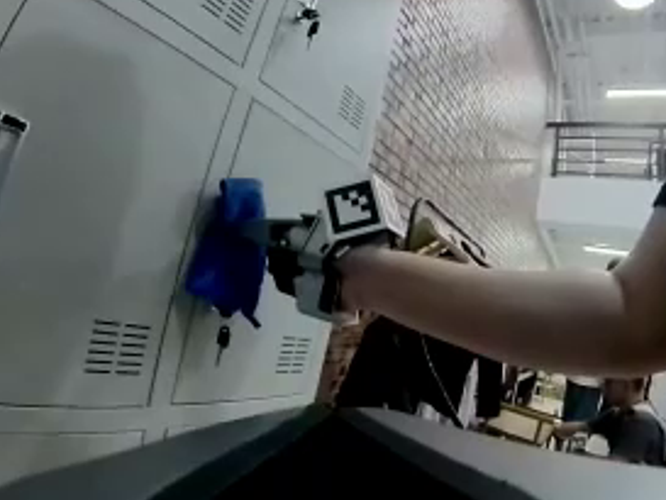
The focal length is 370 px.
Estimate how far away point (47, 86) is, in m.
0.29
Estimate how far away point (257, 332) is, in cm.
52.9
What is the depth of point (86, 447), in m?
0.34
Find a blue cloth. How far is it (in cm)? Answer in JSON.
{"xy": [225, 274], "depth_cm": 44.1}
